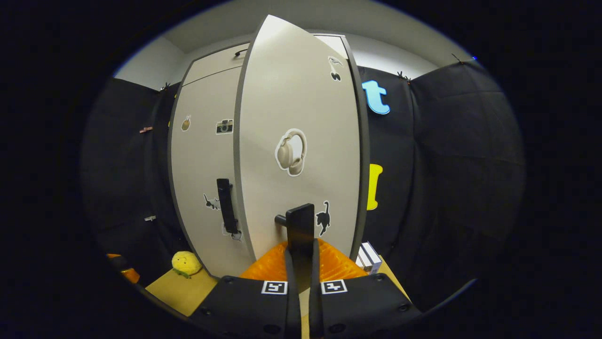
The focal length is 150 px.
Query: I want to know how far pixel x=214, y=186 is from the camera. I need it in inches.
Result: approximately 6.2 in
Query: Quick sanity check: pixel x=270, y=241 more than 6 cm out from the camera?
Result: yes
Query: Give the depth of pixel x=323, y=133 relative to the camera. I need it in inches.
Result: approximately 5.2 in
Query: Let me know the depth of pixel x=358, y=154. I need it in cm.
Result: approximately 14.5 cm
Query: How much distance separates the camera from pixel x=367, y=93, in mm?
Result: approximately 379 mm
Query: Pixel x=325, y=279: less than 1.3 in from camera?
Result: no
